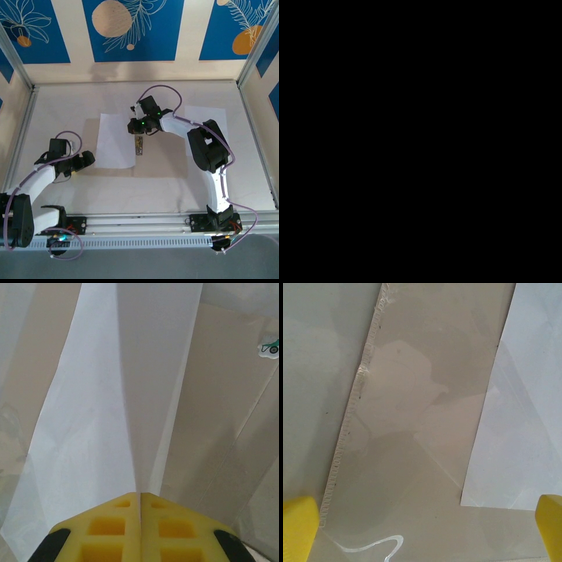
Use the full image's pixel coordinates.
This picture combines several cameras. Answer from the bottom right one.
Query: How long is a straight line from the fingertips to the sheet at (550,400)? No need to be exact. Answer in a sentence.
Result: The gap is 0.12 m.
